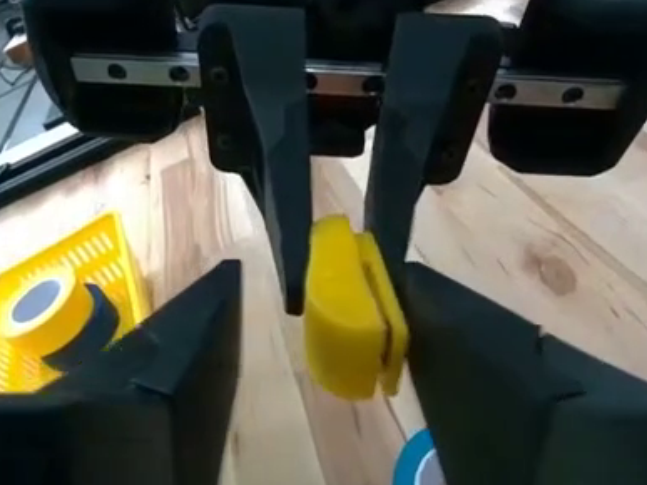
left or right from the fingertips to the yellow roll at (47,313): left
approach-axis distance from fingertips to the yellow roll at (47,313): 21.4 centimetres
